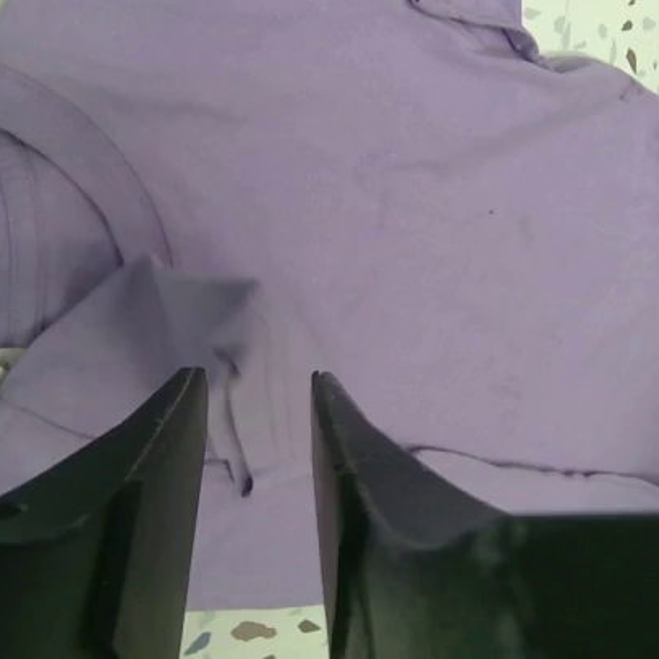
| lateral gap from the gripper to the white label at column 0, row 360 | Left 10 cm |
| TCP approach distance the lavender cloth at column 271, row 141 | 15 cm |
